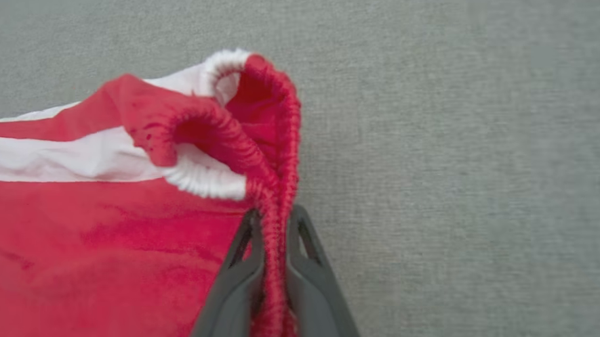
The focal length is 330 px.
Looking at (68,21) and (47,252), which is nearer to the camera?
(47,252)

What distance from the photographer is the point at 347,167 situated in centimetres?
16.1

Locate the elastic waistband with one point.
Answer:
[270,139]

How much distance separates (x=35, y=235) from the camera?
0.152 meters

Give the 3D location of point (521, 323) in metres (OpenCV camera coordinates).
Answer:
(0.082, 0.058, 0.132)

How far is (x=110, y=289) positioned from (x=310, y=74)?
0.144m

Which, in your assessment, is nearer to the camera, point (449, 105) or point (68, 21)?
point (449, 105)

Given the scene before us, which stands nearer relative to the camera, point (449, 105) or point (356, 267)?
point (356, 267)

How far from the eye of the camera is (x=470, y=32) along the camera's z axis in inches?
7.28

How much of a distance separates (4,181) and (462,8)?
10.71 inches

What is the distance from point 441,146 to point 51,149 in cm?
19.1

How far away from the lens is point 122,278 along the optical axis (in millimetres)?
139

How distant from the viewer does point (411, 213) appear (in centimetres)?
15.1

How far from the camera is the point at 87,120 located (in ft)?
0.493

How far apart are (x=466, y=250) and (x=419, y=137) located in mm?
53

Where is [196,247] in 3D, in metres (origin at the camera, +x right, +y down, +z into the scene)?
(-0.044, 0.033, 0.139)

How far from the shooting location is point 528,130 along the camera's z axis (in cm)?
16.0

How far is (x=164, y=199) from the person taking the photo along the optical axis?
138mm
